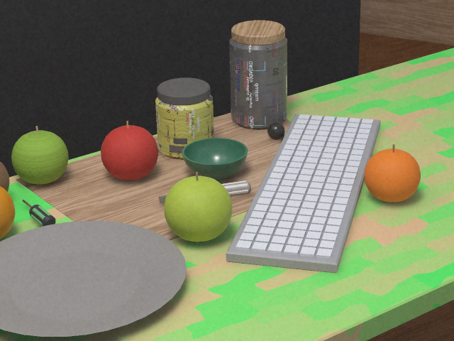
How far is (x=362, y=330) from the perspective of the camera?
3.623ft

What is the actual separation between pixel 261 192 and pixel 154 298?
0.915 feet

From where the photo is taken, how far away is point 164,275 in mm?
1169

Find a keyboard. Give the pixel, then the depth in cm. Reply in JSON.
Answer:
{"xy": [308, 195], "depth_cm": 133.1}

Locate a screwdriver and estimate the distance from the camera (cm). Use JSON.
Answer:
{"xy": [40, 214], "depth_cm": 130.0}

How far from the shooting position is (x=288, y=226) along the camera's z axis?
1.258 m

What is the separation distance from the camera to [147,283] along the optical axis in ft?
3.819

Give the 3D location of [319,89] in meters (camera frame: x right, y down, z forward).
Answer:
(0.153, -0.134, 1.721)

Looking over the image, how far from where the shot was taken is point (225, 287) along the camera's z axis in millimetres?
1167

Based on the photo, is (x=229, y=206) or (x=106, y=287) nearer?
(x=106, y=287)

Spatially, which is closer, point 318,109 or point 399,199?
point 399,199

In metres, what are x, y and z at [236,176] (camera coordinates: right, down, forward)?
(0.013, 0.008, 1.425)

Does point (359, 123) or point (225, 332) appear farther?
point (359, 123)

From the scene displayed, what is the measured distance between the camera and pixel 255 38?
4.943 feet

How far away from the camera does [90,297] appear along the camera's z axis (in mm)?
1146

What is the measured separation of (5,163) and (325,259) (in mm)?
824

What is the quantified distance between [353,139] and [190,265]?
387 mm

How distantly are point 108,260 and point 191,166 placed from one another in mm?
229

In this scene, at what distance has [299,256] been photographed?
119.8 centimetres
